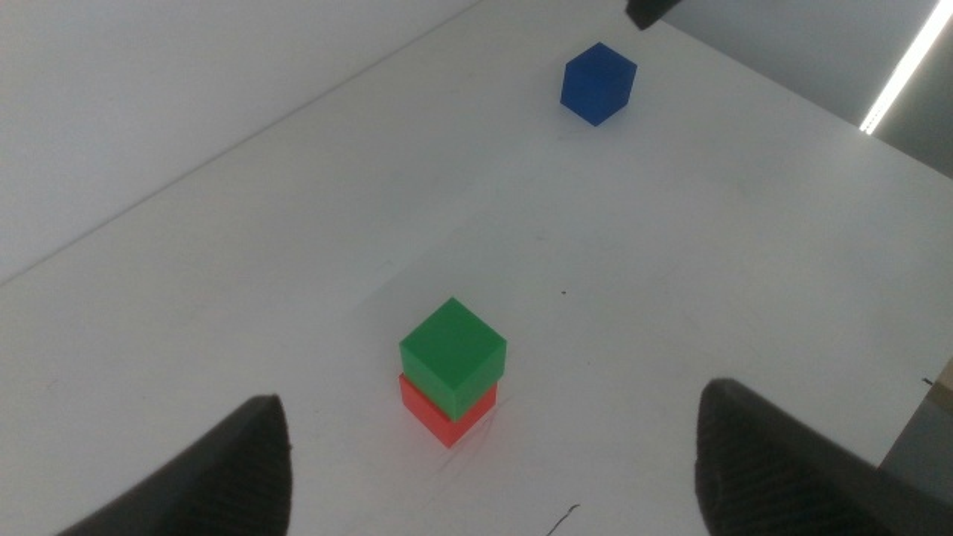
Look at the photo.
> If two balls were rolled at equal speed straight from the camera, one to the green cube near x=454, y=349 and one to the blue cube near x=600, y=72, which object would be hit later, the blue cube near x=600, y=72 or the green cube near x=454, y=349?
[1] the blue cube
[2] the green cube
[1] the blue cube
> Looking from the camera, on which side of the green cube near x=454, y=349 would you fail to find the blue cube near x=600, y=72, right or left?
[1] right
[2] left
[2] left
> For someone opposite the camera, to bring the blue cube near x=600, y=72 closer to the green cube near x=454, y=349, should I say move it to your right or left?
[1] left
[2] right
[2] right
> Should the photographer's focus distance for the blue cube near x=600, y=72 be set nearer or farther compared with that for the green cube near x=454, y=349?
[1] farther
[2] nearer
[1] farther
